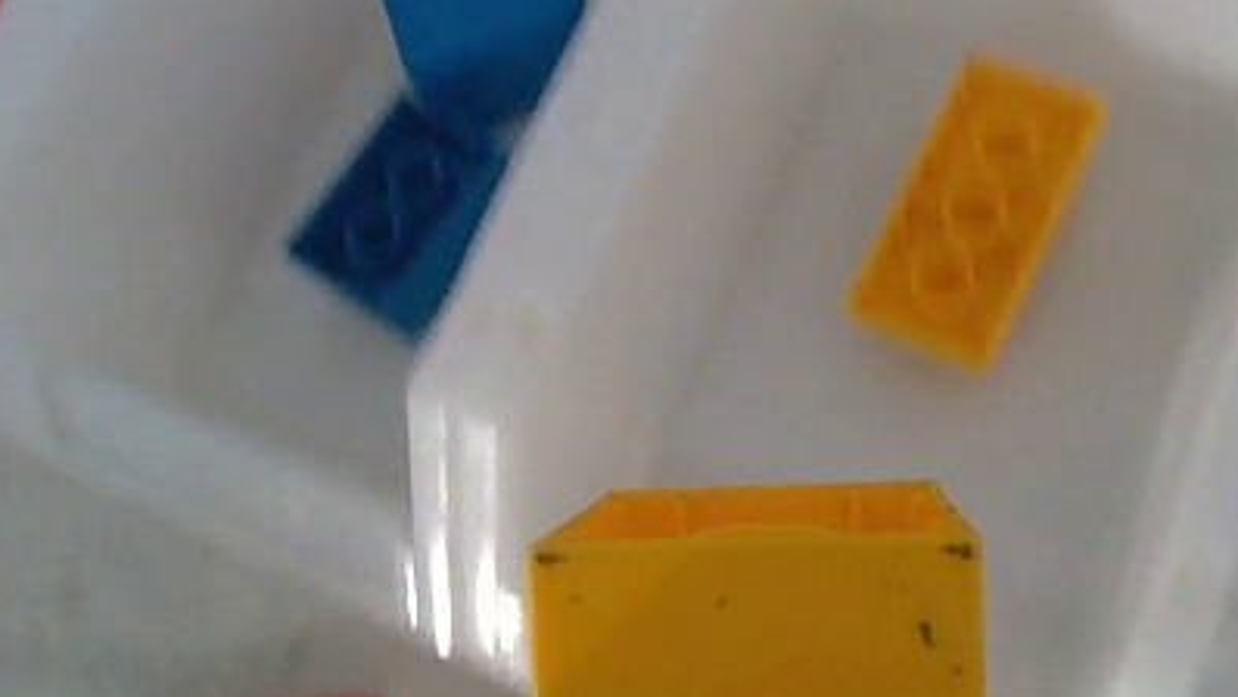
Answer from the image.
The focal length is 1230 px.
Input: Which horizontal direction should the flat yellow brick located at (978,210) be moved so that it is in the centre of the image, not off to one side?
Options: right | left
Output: left
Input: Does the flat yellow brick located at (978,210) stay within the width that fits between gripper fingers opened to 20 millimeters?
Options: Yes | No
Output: No
